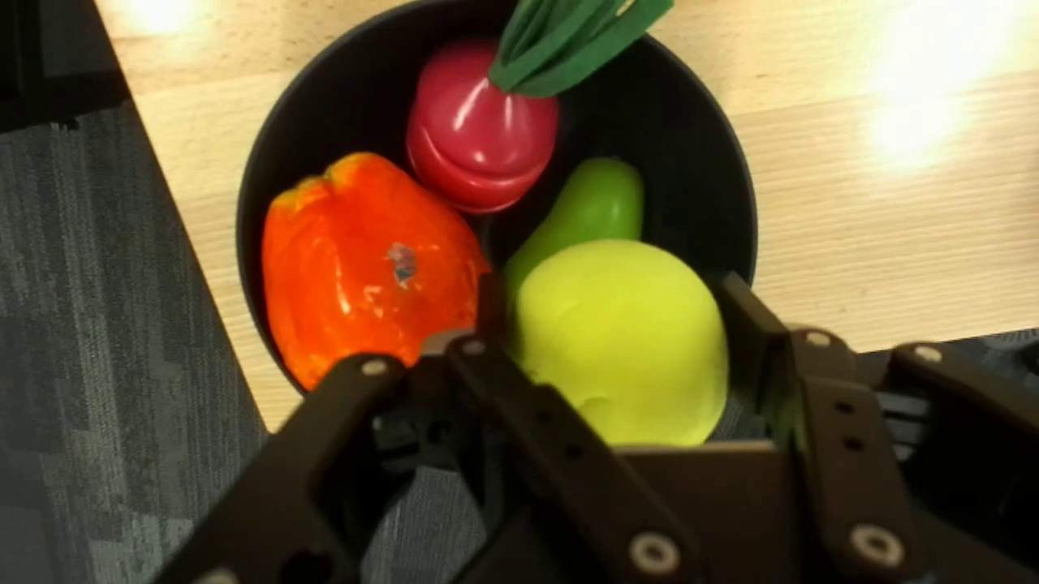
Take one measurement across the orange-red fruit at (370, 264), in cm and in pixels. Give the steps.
Actual span ~ 7.0 cm
Opposite edges: (269, 323), (457, 214)
Span in the image = sqrt((457 - 269)**2 + (323 - 214)**2) = 217 px
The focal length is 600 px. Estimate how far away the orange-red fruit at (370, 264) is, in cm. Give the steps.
Distance from the camera = focal length * actual span / span in the image = 600 * 7.0 / 217 = 19.4 cm
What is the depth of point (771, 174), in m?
0.251
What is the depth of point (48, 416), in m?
1.199
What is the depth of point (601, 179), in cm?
23.3
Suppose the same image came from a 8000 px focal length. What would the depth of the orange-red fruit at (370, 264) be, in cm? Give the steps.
Distance from the camera = focal length * actual span / span in the image = 8000 * 7.0 / 217 = 258.1 cm
